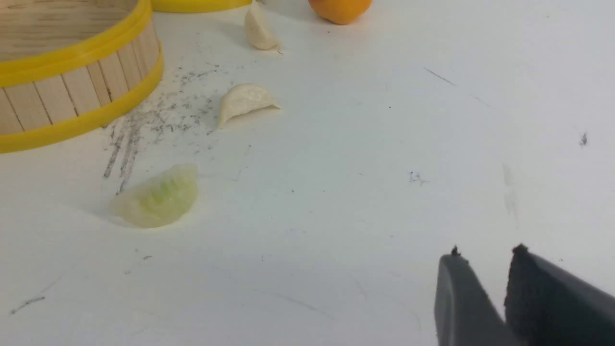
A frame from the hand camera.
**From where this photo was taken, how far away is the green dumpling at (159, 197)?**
Seen from the camera, the green dumpling at (159, 197) lies at a depth of 26.6cm.

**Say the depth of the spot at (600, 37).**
From the viewpoint of this photo, the spot at (600, 37) is 49.8cm away.

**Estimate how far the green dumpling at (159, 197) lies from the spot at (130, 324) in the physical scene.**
The distance separating the spot at (130, 324) and the green dumpling at (159, 197) is roughly 7.5cm.

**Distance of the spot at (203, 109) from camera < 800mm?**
yep

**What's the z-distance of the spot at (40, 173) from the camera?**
Measured from the camera, the spot at (40, 173) is 30.8cm away.

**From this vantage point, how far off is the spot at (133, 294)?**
In this image, the depth of the spot at (133, 294) is roughly 23.9cm.

